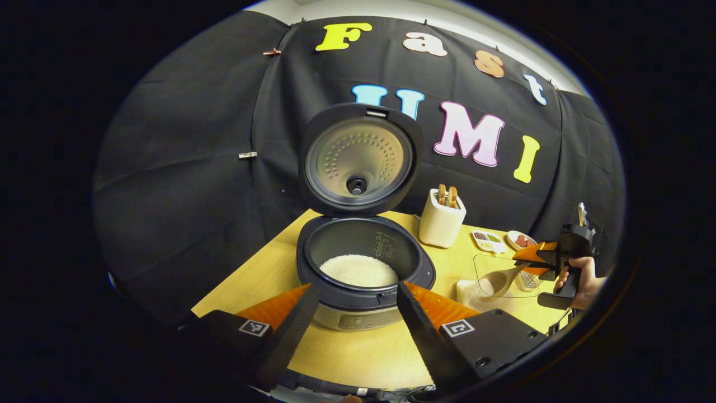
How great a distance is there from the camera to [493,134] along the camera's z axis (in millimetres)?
619

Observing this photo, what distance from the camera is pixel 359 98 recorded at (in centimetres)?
68.7

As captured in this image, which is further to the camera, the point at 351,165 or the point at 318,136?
the point at 351,165

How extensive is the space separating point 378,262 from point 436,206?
28.0cm

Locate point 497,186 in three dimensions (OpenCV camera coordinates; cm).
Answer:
(72.0, -11.2, 71.0)

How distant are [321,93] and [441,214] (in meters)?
0.811

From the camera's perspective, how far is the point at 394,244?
378mm

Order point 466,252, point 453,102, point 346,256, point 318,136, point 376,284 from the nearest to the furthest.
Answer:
point 318,136 < point 376,284 < point 346,256 < point 466,252 < point 453,102

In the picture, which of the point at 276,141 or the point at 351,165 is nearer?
the point at 351,165

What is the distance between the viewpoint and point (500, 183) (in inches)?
27.62

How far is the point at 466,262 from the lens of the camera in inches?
19.12

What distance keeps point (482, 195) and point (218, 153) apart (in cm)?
126.8

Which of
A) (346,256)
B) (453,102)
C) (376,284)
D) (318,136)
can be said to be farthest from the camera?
(453,102)

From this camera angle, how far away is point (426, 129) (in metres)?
0.692

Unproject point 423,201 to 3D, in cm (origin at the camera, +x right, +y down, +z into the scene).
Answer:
(31.9, -2.2, 81.9)

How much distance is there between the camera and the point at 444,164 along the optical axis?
2.418 ft

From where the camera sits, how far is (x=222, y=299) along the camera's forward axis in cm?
25.7

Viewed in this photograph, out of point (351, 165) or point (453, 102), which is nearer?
point (351, 165)

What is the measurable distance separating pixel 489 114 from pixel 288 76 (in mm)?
1040

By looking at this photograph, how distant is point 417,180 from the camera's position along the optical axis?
789 millimetres

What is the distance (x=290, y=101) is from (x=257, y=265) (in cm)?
84.4

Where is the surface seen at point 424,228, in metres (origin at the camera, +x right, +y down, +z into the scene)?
(0.234, 0.093, 0.587)

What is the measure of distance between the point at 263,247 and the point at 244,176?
51.5 cm
